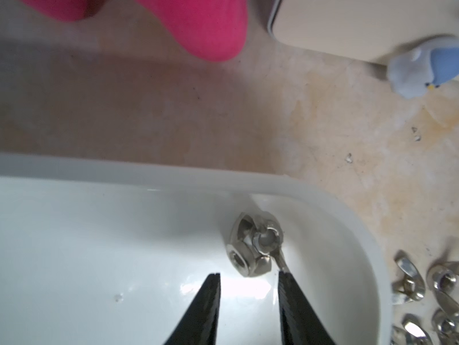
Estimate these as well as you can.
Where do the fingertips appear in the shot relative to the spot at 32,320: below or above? above
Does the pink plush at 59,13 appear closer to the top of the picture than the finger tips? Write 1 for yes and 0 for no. 1
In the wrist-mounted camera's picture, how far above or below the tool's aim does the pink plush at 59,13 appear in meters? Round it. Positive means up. +0.11
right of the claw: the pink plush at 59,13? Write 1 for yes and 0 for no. 0
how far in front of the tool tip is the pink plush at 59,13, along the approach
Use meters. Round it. 0.06
